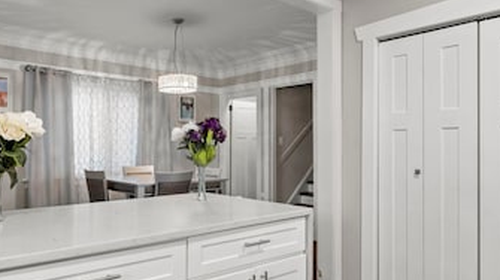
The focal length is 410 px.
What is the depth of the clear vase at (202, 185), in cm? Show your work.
Edges: (201, 166), (201, 201)
Actual size: about 20.0 cm
Size in pixels = 201 - 166 = 35 px
Distance = focal length * actual size / size in pixels = 410 * 20.0 / 35 = 234.3 cm
